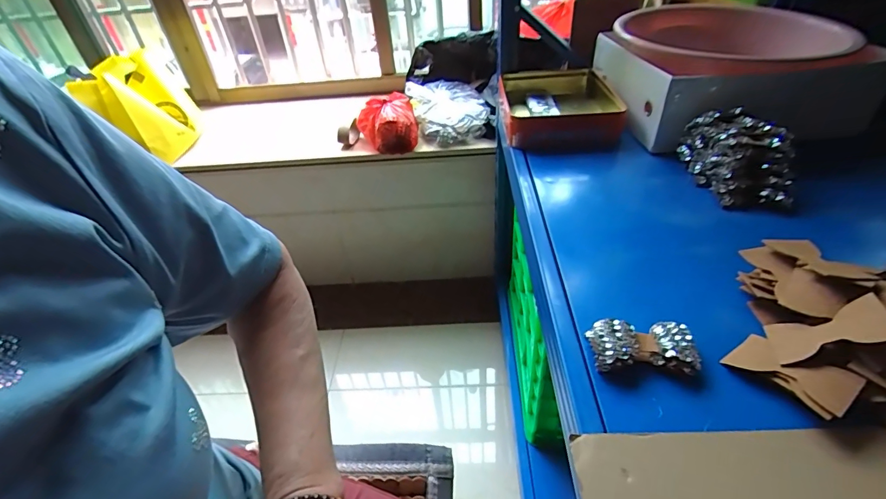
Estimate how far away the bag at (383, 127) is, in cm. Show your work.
Opposite edges: (356, 123), (418, 124)
Physical size ≈ 16.8 cm
Size in pixels = √((418 - 356)² + (124 - 123)²) = 62 px
Focal length ≈ 420 px
Distance = focal length · physical size / size in pixels = 420 · 16.8 / 62 = 113.8 cm
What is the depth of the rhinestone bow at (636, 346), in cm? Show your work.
Opposite edges: (589, 344), (696, 348)
Physical size ≈ 9.8 cm
Size in pixels = √((696 - 589)² + (348 - 344)²) = 107 px
Distance = focal length · physical size / size in pixels = 420 · 9.8 / 107 = 38.5 cm
